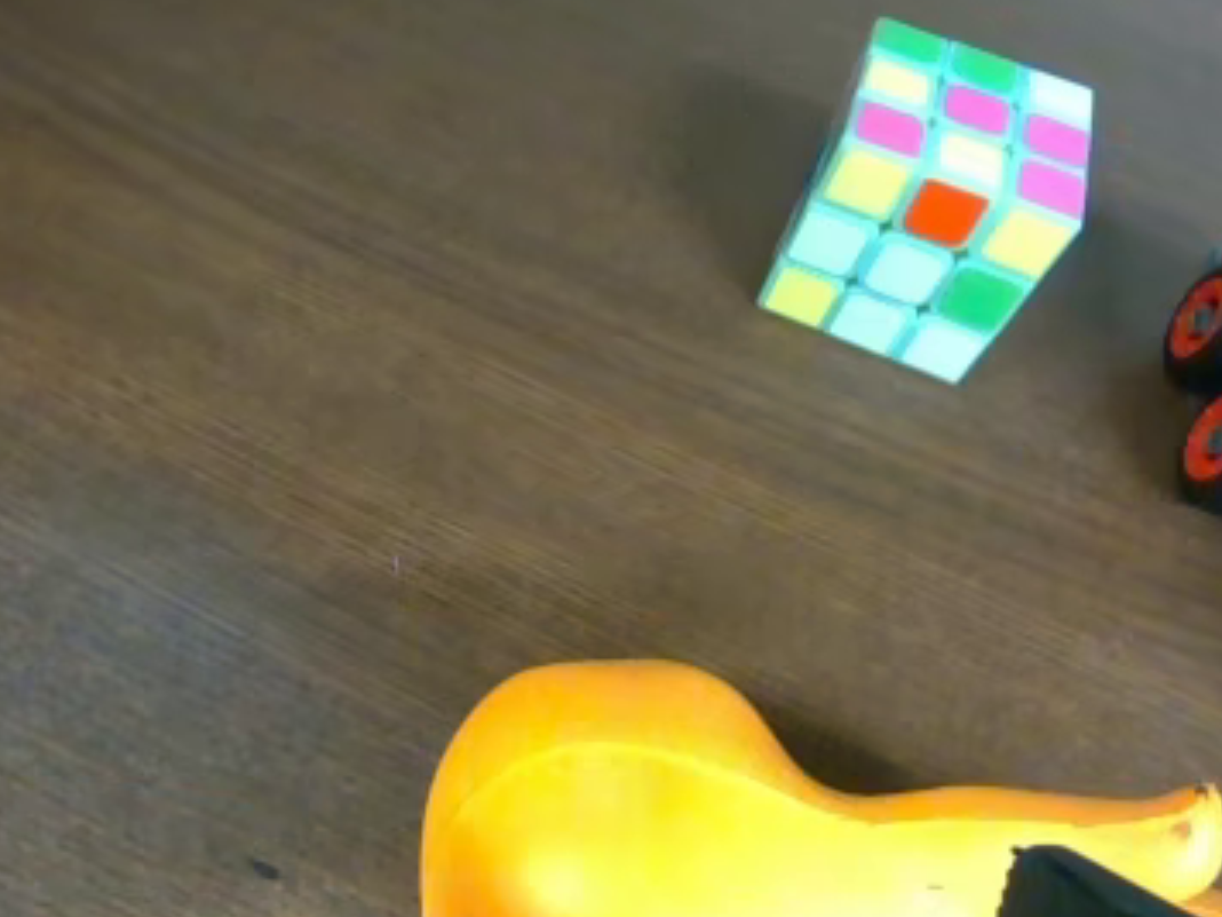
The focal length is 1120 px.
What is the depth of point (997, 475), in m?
0.277
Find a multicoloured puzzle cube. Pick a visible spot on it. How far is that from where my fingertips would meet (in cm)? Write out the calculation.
Where the fingertips would meet: pixel (470, 913), depth: about 9.5 cm
Multicoloured puzzle cube: pixel (935, 224), depth: about 25.5 cm
Ahead = object depth - fingertip depth = 25.5 - 9.5 = 16.0 cm
Right of the fingertips: about 10.5 cm
Down from the fingertips: about -10.1 cm
Total distance = sqrt(ahead^2 + right^2 + down^2) = sqrt(16.0^2 + 10.5^2 + (-10.1)^2) = 21.6 cm
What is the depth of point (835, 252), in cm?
27.2
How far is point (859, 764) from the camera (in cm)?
22.9
